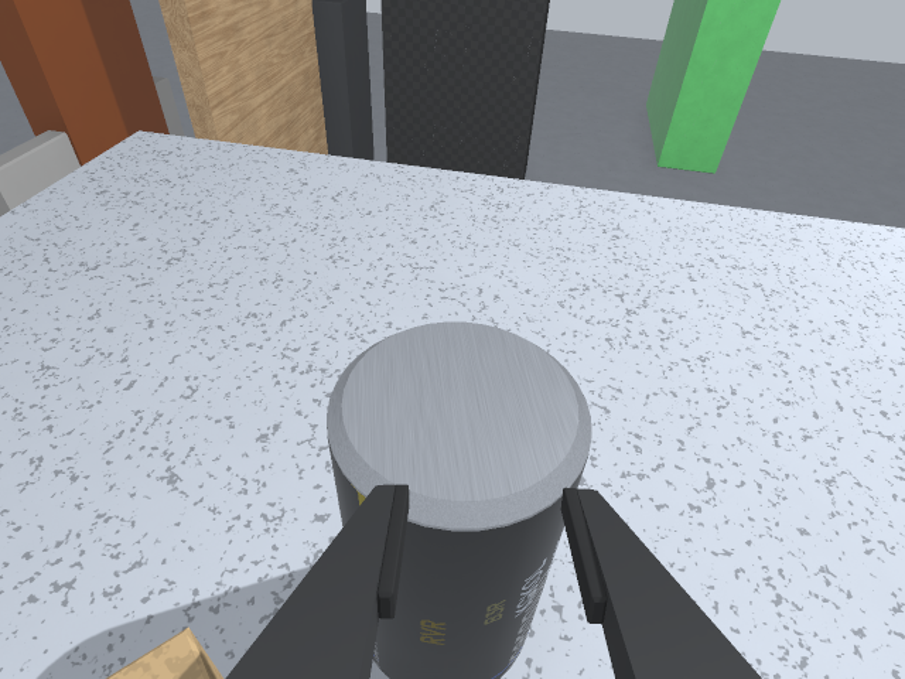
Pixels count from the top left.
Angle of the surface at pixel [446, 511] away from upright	45 degrees
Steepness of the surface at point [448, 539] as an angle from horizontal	90 degrees
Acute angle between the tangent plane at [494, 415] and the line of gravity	90 degrees
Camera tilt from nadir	48 degrees
